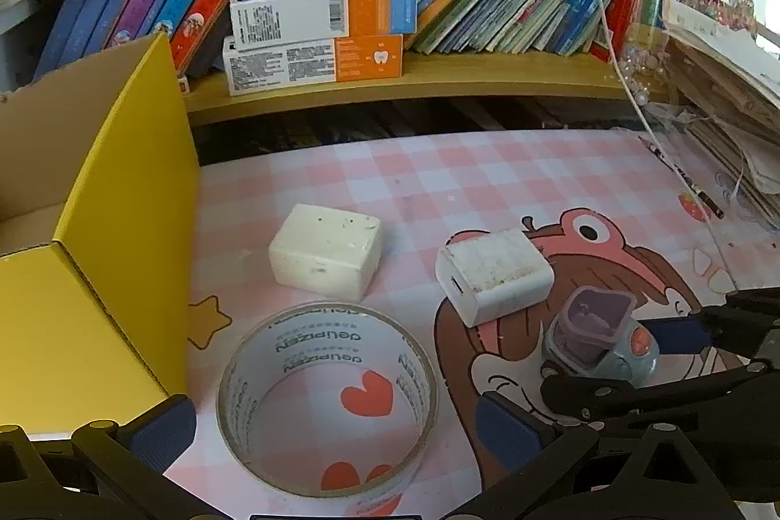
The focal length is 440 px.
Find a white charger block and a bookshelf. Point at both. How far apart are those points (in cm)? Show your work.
White charger block: pixel (328, 252), depth ~ 22.1 cm
Bookshelf: pixel (494, 72), depth ~ 34.8 cm
Offset in the image plane ~ 23.4 cm
Depth offset = 34.8 - 22.1 = 12.7 cm
Total distance = sqrt(offset in the image plane**2 + depth offset**2) = sqrt(23.4**2 + 12.7**2) = 26.6 cm
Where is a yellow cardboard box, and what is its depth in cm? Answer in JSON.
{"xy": [31, 226], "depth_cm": 29.7}
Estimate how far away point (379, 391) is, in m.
0.202
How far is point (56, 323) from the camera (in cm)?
12.6
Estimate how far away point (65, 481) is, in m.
0.078
